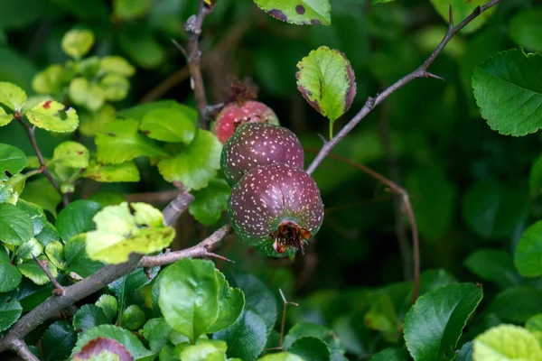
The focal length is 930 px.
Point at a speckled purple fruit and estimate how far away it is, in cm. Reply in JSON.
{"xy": [275, 209], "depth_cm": 36.9}
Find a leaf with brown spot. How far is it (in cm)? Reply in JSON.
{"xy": [327, 82], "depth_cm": 40.5}
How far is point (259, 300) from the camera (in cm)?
44.2
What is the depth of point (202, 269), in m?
0.347
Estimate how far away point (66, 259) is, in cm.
39.1
